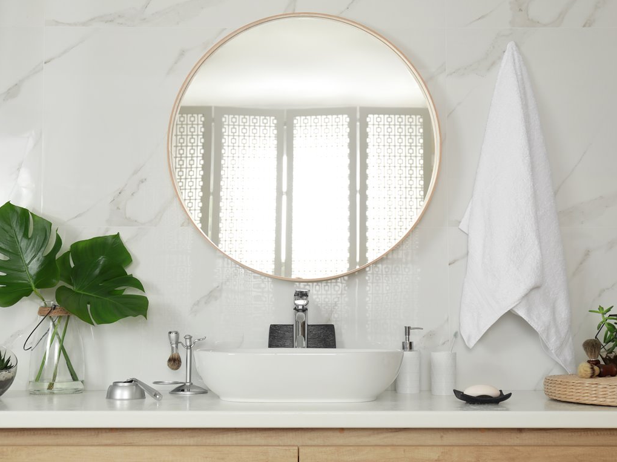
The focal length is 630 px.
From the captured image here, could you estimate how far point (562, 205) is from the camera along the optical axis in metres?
1.65

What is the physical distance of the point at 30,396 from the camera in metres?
1.41

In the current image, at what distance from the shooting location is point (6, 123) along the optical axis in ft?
5.44

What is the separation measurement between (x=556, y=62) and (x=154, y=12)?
3.56 ft

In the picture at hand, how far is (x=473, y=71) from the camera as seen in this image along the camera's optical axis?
1.68 metres

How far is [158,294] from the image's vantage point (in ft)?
5.31

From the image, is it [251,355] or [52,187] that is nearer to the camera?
[251,355]

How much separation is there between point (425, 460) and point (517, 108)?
912 millimetres

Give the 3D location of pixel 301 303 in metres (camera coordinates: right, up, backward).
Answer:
(-0.02, -0.17, -1.51)

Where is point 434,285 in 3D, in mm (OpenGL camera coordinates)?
(325, -140, -1629)

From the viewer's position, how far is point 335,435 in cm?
117

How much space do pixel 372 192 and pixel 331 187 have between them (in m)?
0.11

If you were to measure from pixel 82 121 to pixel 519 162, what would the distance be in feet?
3.71

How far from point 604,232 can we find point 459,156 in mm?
423

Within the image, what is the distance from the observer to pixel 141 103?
5.45 feet

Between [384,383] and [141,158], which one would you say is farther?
[141,158]

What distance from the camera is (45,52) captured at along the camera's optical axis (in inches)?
66.0

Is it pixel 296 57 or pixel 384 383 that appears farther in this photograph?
pixel 296 57

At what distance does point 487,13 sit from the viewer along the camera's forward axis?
1.69 m

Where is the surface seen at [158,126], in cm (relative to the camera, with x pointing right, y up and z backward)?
(-40, 28, -166)

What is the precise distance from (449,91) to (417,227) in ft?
1.22
